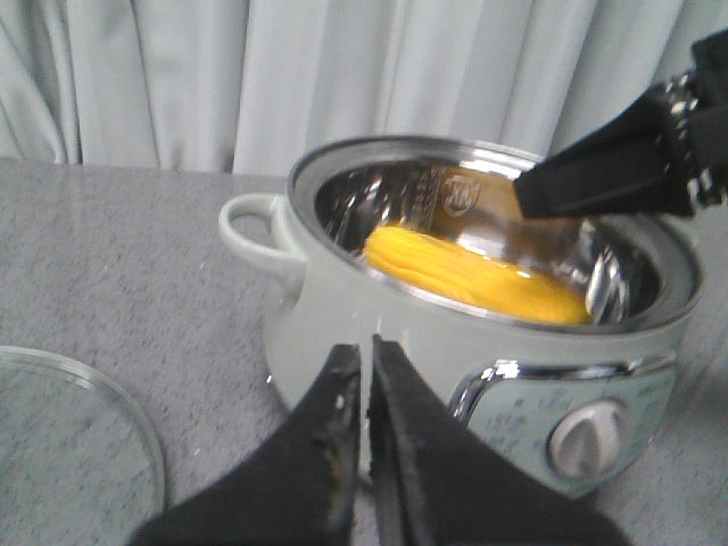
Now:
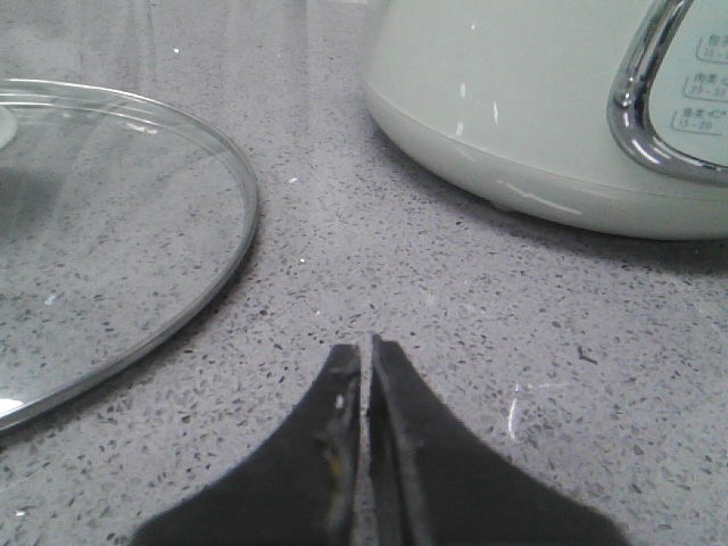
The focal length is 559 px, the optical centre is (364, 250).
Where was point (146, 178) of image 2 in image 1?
[70, 459]
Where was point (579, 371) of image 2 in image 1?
out of view
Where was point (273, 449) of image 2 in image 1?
on the gripper
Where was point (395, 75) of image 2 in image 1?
[286, 372]
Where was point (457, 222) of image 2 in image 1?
hidden
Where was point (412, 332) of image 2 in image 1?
out of view
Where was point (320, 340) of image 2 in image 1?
out of view
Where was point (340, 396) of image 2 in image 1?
on the gripper
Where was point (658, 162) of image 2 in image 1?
hidden
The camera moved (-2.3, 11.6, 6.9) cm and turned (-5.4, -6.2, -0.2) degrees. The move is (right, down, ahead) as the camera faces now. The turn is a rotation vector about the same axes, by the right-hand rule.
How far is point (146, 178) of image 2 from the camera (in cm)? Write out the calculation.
Match in image 1: (70, 459)
Lens distortion: small
Without the rotation = (70, 459) rotated by (5.4, 6.2, 0.2) degrees = (150, 392)
Shift in y = 392 - 178 = 214 px
Pixels from centre = 392 - 250 = 142 px
Depth = (focal length * move down - pixels from centre * move ahead) / shift = (559 * 11.6 - 142 * 6.9) / 214 = (6484.4 - 979.8) / 214 = 5504.6 / 214 = 25.7 cm
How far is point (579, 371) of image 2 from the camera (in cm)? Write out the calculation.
Match in image 1: out of view, so can't triangulate
Depth by eye: about 18.8 cm
